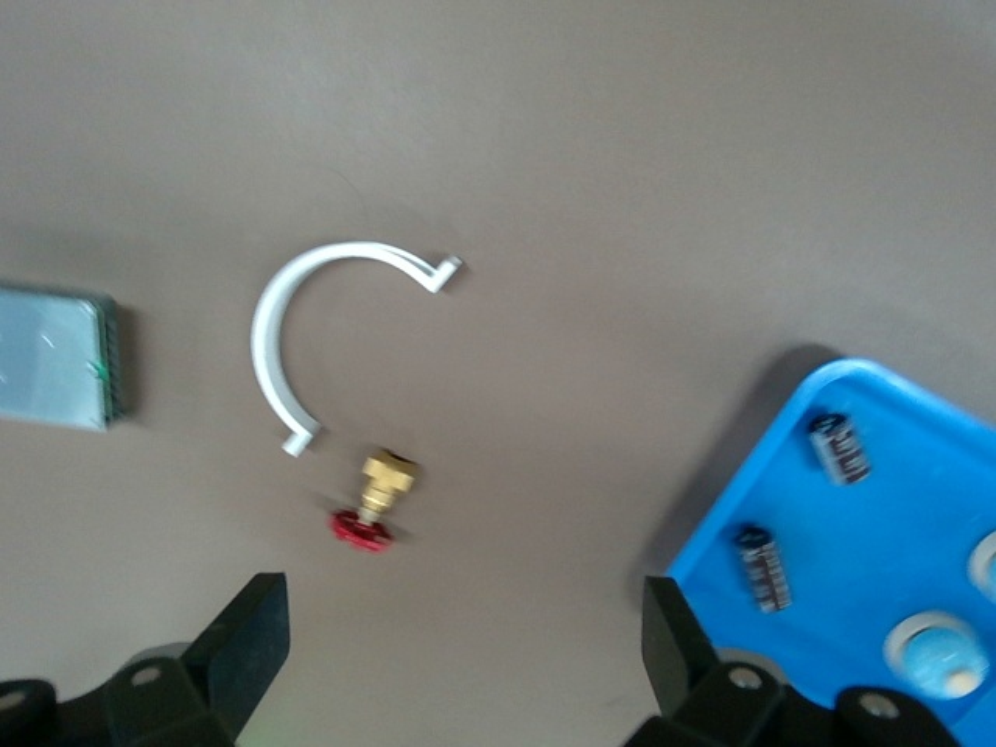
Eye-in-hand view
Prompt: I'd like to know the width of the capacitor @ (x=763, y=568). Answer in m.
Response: A gripper closing on the capacitor @ (x=763, y=568) needs an opening of about 0.029 m.

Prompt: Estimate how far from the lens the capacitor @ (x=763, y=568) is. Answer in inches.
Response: The distance from the camera to the capacitor @ (x=763, y=568) is 18.1 in.

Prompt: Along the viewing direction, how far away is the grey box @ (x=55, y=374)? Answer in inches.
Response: The estimated depth of the grey box @ (x=55, y=374) from the camera is 17.6 in.

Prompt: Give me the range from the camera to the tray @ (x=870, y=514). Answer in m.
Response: The tray @ (x=870, y=514) lies at roughly 0.473 m from the camera.

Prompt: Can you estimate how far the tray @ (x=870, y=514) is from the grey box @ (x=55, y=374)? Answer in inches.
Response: Taking depth into account, the grey box @ (x=55, y=374) and the tray @ (x=870, y=514) are 25.0 in apart.

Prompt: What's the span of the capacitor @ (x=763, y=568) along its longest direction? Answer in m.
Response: Measured end to end, the capacitor @ (x=763, y=568) is approximately 0.071 m.

